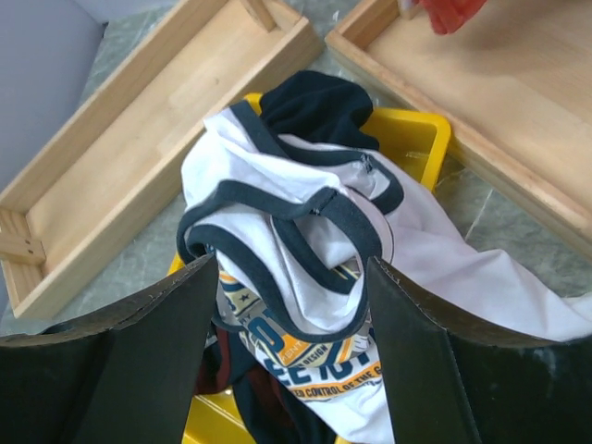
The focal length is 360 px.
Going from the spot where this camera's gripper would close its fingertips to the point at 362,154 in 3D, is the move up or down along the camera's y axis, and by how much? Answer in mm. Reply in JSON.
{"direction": "up", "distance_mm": 71}

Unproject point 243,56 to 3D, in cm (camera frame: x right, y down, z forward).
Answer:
(-8.9, -24.3, 53.8)

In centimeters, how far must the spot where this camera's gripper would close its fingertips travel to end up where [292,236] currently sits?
9.6

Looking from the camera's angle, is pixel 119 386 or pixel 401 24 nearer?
pixel 119 386

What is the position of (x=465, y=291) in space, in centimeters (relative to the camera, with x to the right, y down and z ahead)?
(13.2, 5.8, 29.3)

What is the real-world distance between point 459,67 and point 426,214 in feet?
0.669

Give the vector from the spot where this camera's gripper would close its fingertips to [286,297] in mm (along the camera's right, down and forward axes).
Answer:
(-6, 31, 85)

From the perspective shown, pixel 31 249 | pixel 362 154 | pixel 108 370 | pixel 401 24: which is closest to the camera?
pixel 108 370

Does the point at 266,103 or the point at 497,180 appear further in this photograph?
the point at 266,103

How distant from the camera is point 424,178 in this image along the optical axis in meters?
0.323

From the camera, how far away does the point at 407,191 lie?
0.300 m

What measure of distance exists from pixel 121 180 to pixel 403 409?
579 millimetres

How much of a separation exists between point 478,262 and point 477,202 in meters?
0.090

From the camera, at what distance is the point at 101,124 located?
0.611 meters

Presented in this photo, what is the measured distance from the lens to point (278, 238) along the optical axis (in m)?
0.246

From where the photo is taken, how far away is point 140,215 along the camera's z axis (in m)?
0.507

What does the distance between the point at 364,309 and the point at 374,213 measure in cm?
5.7

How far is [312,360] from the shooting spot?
0.254 metres

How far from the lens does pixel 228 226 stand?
0.250 m

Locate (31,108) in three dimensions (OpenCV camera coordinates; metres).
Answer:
(-0.500, -0.205, 0.661)

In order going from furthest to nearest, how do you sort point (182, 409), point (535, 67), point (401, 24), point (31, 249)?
point (31, 249) → point (401, 24) → point (535, 67) → point (182, 409)

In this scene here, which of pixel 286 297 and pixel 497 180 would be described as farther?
pixel 497 180

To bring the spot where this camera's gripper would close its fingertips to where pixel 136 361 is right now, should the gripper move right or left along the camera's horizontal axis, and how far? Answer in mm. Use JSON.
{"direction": "left", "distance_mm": 32}

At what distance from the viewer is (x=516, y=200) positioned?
33.4 centimetres

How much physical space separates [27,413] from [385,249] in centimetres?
17.9

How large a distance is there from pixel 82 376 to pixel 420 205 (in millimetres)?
279

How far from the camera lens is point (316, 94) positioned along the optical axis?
1.151ft
